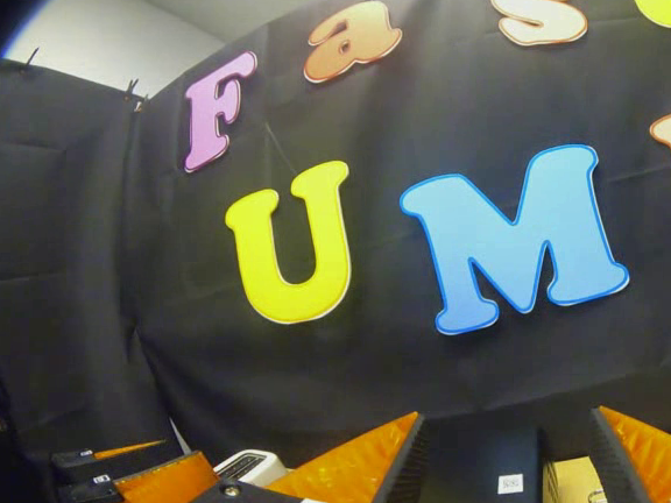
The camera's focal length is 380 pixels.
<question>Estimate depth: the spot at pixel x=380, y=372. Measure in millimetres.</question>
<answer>About 632 mm</answer>
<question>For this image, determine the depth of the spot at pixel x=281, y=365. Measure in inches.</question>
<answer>About 28.5 in</answer>
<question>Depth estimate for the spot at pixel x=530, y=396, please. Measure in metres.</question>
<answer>About 0.506 m</answer>
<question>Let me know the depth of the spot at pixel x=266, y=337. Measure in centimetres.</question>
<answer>About 73.6 cm</answer>
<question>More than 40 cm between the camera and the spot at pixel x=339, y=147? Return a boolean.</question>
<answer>True</answer>
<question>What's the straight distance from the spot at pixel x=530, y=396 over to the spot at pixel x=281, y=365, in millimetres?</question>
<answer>About 477 mm</answer>
